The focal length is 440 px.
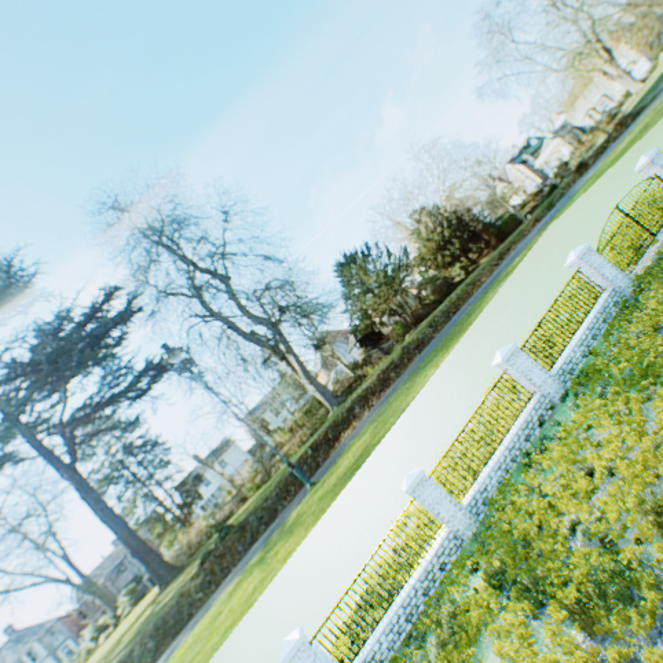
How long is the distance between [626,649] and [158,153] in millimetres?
66804

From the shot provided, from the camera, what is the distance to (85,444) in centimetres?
6308

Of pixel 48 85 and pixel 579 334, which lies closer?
pixel 579 334

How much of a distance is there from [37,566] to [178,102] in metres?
61.4

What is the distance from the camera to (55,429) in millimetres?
61680

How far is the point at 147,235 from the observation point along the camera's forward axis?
63090mm

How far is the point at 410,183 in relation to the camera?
2470 inches

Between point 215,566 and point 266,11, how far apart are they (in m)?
73.8

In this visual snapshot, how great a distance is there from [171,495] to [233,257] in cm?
3561

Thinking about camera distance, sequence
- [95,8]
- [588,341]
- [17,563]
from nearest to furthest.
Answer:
1. [588,341]
2. [95,8]
3. [17,563]

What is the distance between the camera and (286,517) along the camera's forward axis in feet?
222

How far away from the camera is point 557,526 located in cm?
960

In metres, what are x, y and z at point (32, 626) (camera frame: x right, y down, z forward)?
(-36.06, 35.74, 56.79)

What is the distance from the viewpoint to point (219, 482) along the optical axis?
6742 centimetres

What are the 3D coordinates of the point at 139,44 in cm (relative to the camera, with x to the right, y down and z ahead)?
(-2294, -3455, 5389)

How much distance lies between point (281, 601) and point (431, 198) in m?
52.8

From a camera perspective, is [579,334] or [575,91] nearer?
[579,334]

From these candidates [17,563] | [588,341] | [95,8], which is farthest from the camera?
[17,563]

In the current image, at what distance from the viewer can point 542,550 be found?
9.49 m

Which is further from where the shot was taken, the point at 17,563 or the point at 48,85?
the point at 17,563

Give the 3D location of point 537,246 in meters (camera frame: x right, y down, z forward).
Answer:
(25.61, -10.51, 52.85)

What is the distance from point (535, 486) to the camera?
1174 cm

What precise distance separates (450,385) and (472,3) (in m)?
47.0
